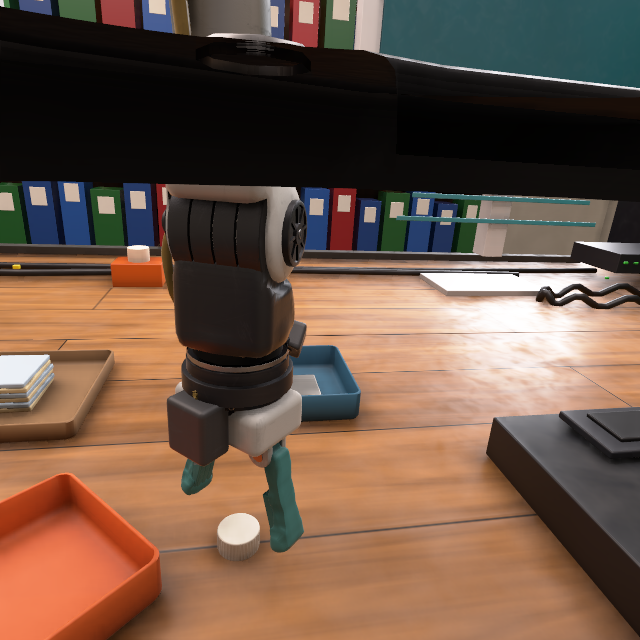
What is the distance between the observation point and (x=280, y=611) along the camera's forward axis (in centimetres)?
30.0

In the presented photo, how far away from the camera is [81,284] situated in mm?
958

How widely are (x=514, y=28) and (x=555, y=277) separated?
65.1 cm

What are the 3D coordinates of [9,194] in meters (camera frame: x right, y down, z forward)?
(-1.554, -0.628, 2.276)

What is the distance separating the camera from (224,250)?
233 mm

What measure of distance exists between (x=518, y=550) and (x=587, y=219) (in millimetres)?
3821

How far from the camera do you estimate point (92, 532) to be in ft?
1.141

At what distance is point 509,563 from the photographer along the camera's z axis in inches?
13.65

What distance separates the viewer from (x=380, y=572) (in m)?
0.333

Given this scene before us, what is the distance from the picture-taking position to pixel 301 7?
222.4 cm

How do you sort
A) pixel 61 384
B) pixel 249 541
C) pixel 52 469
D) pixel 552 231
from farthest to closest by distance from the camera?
pixel 552 231
pixel 61 384
pixel 52 469
pixel 249 541

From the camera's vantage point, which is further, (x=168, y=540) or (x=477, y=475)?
(x=477, y=475)

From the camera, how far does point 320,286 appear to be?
3.441 feet

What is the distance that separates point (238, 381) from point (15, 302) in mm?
769

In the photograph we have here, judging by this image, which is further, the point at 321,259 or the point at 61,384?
the point at 321,259

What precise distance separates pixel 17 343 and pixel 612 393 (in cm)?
84.8

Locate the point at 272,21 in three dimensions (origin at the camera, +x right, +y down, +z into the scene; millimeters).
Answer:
(-232, -1458, 2222)

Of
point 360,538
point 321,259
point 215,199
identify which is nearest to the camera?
point 215,199

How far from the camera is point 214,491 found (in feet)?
1.318

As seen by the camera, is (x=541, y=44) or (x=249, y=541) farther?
(x=541, y=44)

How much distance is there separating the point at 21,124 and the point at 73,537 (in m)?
0.405

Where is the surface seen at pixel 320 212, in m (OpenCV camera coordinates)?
(0.003, -0.611, 2.585)

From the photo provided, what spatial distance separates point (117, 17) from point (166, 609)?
255.2cm
